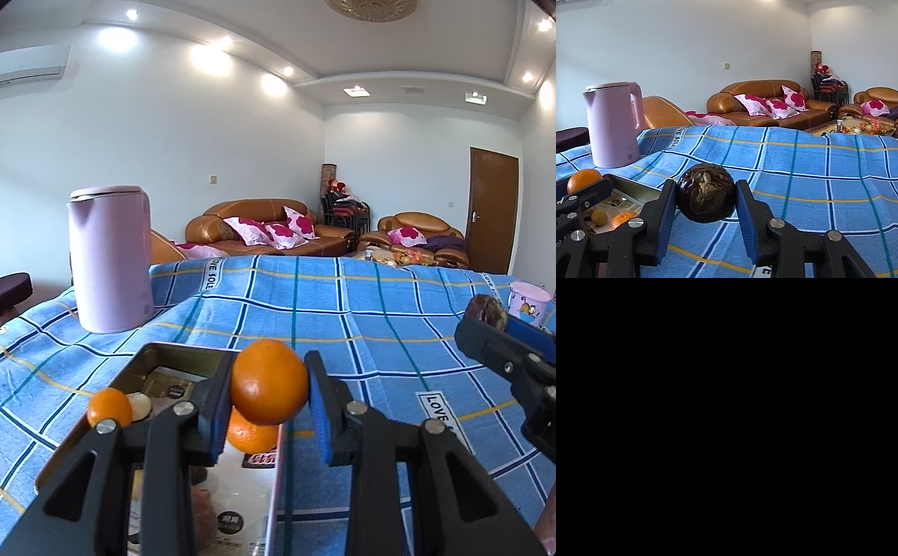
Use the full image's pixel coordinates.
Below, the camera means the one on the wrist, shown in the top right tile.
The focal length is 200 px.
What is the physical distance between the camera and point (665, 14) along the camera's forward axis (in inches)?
82.29

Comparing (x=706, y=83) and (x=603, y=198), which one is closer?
(x=603, y=198)

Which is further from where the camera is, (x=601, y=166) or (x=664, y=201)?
(x=601, y=166)

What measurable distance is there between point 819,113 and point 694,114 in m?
1.932

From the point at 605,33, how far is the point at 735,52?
1891mm

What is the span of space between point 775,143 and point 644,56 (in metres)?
2.204

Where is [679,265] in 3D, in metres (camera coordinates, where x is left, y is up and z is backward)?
(0.051, -0.147, -0.191)

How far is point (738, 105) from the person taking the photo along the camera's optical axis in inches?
97.79

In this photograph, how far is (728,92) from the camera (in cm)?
265.8

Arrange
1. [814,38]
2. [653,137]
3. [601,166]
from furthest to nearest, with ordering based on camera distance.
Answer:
[814,38] > [653,137] > [601,166]

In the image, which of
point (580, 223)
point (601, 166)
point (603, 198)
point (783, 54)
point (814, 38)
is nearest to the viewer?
point (580, 223)

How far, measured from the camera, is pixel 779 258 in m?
0.057

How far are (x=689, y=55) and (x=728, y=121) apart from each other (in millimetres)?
1286

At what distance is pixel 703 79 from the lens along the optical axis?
2.614 m

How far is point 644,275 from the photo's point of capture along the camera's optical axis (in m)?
0.169

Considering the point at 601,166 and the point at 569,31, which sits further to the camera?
the point at 569,31

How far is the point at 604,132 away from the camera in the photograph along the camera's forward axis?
0.413 metres

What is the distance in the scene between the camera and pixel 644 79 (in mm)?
2149

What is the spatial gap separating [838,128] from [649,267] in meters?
1.826

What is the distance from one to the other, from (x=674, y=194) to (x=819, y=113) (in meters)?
3.089

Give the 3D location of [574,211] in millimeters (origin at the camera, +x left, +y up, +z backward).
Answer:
(104, -52, -100)

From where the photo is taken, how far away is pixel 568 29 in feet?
4.700

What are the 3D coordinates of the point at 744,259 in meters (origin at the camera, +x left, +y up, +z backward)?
(-0.023, -0.140, -0.200)
